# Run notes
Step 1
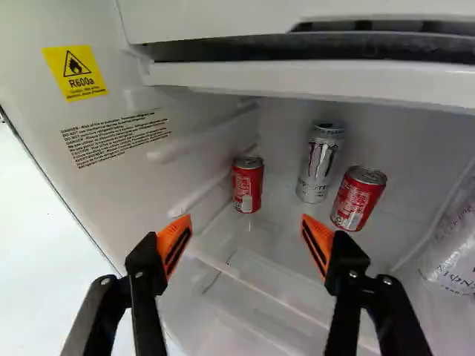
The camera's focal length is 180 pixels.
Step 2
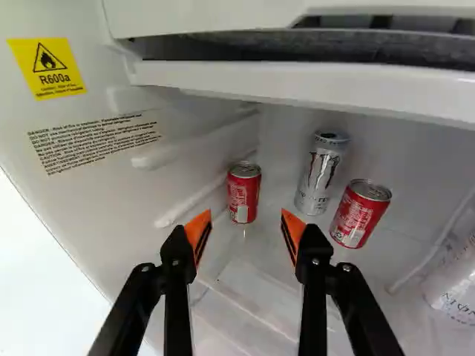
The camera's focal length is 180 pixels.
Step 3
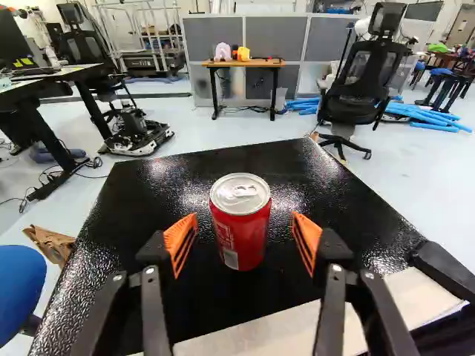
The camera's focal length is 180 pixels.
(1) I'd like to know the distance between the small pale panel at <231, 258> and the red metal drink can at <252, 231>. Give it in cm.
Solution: Around 5.0 centimetres, point to point.
